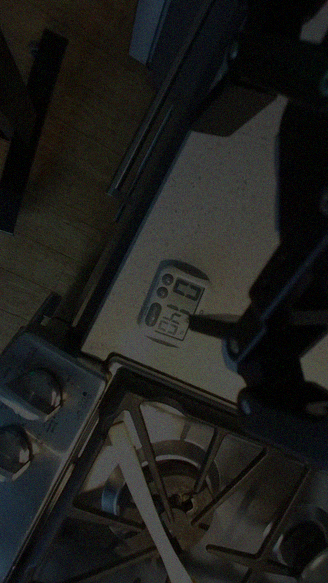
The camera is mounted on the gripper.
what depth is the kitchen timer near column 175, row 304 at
Approximately 35.1 cm.

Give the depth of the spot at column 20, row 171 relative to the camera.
105.9 cm, roughly.

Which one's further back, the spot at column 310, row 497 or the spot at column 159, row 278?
The farther one is the spot at column 310, row 497.

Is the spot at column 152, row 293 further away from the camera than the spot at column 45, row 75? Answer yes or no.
No

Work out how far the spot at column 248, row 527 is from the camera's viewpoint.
It's about 45.9 cm away.

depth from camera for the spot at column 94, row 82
About 108.3 cm.

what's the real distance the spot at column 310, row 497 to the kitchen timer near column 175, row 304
roughly 35.6 cm

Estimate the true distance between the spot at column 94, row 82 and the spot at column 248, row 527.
roughly 122.6 cm

